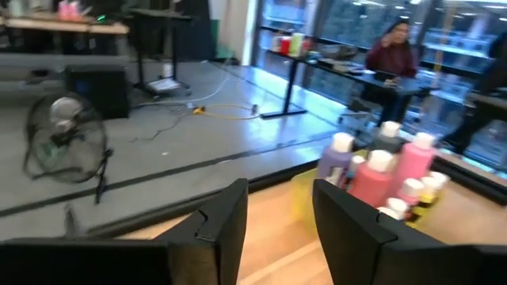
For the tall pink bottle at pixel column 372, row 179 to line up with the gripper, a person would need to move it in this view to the left.
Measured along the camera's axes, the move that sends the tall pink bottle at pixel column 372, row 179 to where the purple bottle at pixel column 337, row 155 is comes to 38 mm left, 32 mm up and 40 mm forward.
